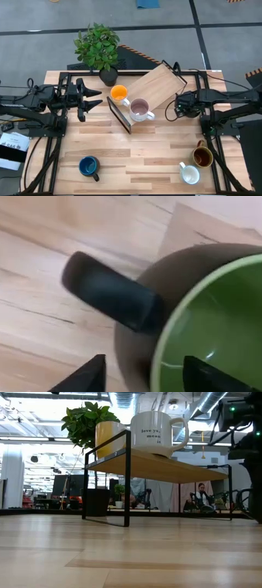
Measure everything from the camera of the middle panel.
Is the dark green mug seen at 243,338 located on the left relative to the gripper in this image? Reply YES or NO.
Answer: NO
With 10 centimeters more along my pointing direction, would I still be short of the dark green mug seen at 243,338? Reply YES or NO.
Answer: NO
